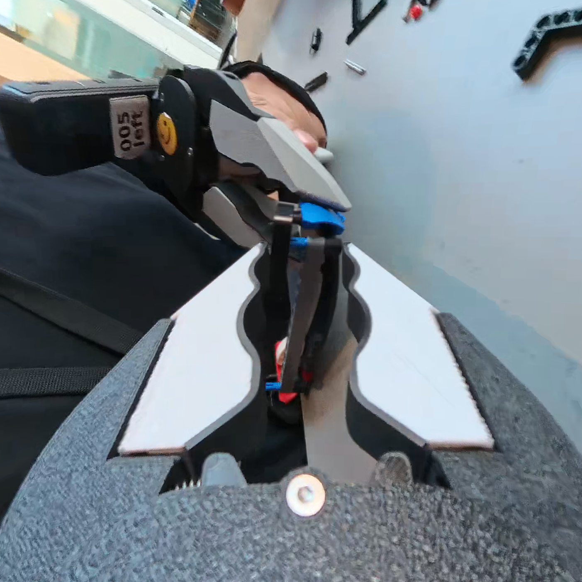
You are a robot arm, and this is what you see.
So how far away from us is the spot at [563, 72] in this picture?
It's 12.9 centimeters away.
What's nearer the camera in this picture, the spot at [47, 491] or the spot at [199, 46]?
The spot at [47, 491] is in front.
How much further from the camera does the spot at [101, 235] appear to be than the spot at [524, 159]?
Looks like 14.0 centimeters.
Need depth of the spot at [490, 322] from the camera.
Estimated at 13.1 centimeters.
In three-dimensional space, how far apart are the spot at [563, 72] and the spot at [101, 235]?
I get 30.4 centimeters.
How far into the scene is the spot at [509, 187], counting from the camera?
Roughly 13.7 centimeters from the viewpoint.
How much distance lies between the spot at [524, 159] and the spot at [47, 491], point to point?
Looks like 18.2 centimeters.
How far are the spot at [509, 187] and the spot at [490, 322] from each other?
Just about 5.9 centimeters.
